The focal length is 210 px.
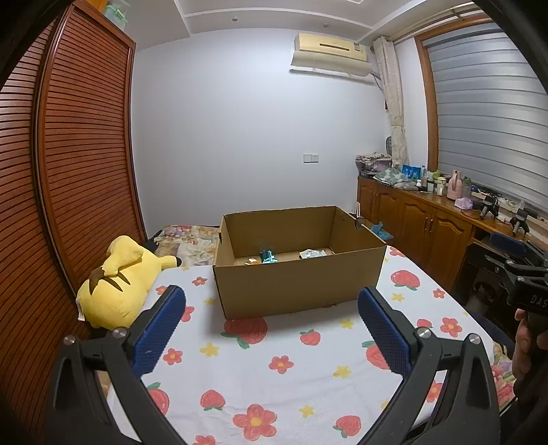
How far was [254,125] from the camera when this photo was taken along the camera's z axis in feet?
6.321

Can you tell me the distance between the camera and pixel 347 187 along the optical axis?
2.304m

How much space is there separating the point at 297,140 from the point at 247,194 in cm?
77.5

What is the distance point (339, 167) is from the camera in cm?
220.3

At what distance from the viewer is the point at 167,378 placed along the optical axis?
0.736 ft

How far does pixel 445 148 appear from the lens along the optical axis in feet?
4.416

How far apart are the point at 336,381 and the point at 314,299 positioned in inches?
6.21

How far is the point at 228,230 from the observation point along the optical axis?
0.523 metres

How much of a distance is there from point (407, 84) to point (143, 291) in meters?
2.667

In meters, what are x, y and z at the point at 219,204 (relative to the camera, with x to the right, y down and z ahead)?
(-0.556, -0.243, 2.170)

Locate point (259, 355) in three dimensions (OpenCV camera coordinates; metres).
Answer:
(-0.020, 0.197, 0.280)

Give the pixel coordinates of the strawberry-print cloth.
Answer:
(281, 376)

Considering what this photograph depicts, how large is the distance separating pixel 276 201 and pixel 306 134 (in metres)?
0.794

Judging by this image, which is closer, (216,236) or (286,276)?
(286,276)

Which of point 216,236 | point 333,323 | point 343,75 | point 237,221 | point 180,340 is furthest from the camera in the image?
point 343,75

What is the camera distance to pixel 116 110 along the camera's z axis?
2.566 feet

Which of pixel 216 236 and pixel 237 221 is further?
pixel 216 236

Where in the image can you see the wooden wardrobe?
(69,170)

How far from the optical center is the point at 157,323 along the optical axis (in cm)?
7.5
